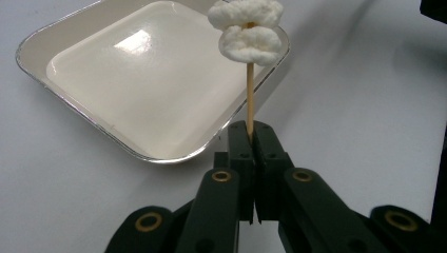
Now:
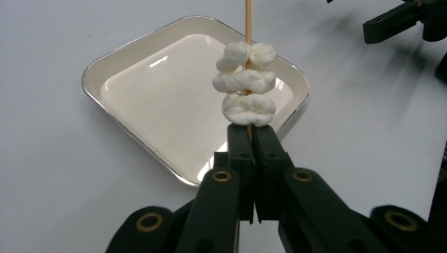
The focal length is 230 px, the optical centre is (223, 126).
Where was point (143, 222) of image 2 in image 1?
on the gripper
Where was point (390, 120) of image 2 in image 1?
[385, 75]
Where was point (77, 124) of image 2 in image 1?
[18, 108]
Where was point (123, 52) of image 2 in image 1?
[71, 23]
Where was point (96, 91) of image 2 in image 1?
[40, 68]
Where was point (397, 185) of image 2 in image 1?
[399, 142]
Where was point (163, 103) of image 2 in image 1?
[122, 77]
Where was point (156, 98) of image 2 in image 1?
[113, 72]
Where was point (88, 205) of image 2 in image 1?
[27, 197]
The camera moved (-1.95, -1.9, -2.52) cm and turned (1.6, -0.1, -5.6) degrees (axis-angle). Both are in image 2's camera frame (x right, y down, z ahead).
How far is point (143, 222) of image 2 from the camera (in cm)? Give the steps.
In image 1: it moves with the camera, so can't triangulate
Estimated depth ~ 5.7 cm
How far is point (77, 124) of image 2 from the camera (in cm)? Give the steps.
In image 1: (18, 108)
Lens distortion: small
Without the rotation = (18, 108) rotated by (-1.6, 0.1, 5.6) degrees = (22, 95)
Parallax in x = 22 - 77 = -55 px
Pixels from centre = 22 - 223 = -201 px
Depth = (focal length * move right - pixels from centre * move ahead) / parallax = (230 * (-1.95) - (-201) * (-2.52)) / (-55) = (-448.5 - 506.52) / (-55) = -955.02 / (-55) = 17.4 cm
